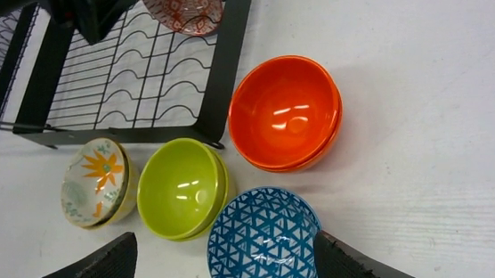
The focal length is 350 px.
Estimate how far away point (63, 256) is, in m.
0.546
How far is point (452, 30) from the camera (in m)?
0.341
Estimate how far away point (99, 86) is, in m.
0.588
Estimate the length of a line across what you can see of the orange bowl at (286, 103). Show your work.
Real span ~ 11.0 cm
Edges: (244, 157), (323, 69)
Apparent span = sqrt((323 - 244)**2 + (157 - 69)**2) = 118 px
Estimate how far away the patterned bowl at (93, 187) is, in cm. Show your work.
Real span ~ 12.0 cm
Edges: (74, 224), (115, 142)
Apparent span = sqrt((115 - 74)**2 + (224 - 142)**2) = 92 px
Depth = focal length * real span / apparent span = 350 * 12.0 / 92 = 45.7 cm
